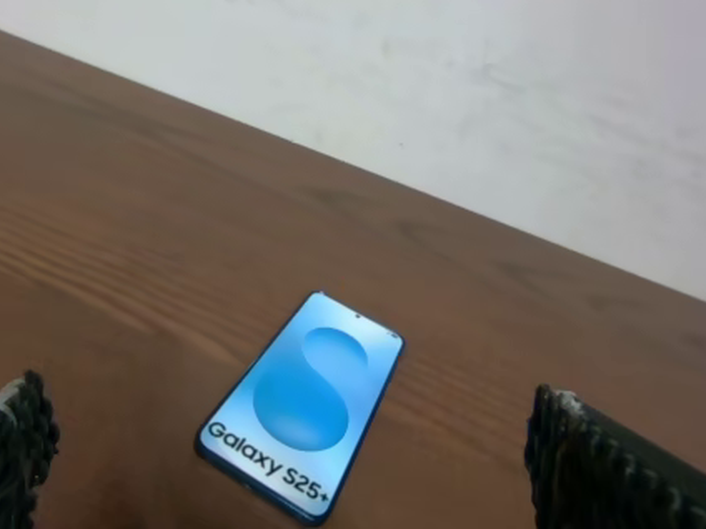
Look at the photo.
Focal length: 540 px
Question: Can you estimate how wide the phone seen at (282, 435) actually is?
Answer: Approx. 7.3 cm

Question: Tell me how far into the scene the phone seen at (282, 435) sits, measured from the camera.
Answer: Approx. 28.1 cm

